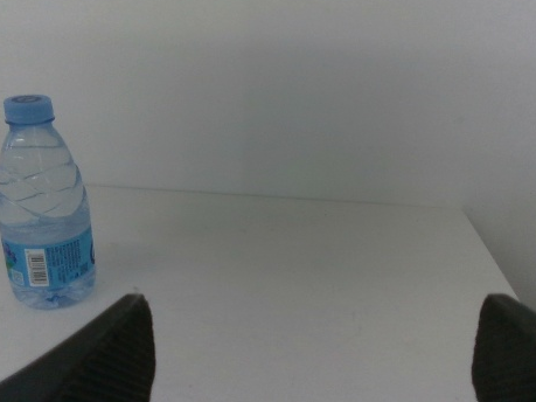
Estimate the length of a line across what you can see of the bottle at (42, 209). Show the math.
True span ≈ 16.8 cm
Edge pixels: (29, 94), (54, 308)
Span in the image = √((54 - 29)² + (308 - 94)²) = 215 px
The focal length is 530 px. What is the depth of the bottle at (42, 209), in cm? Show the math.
Distance = focal length · true span / span in the image = 530 · 16.8 / 215 = 41.4 cm
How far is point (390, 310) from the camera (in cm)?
45.4
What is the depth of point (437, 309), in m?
0.461
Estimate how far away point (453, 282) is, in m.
0.504
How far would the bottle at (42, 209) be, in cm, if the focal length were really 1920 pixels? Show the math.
Distance = focal length · true span / span in the image = 1920 · 16.8 / 215 = 150.0 cm
